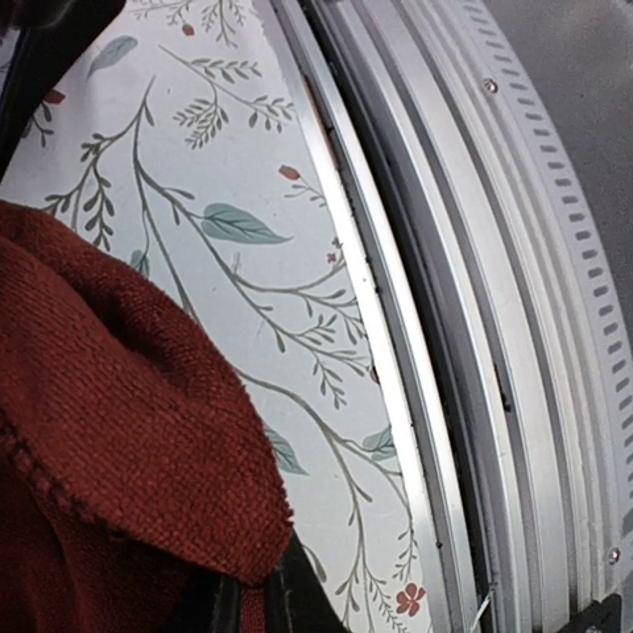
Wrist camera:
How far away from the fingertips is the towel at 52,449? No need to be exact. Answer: I estimate 5 centimetres.
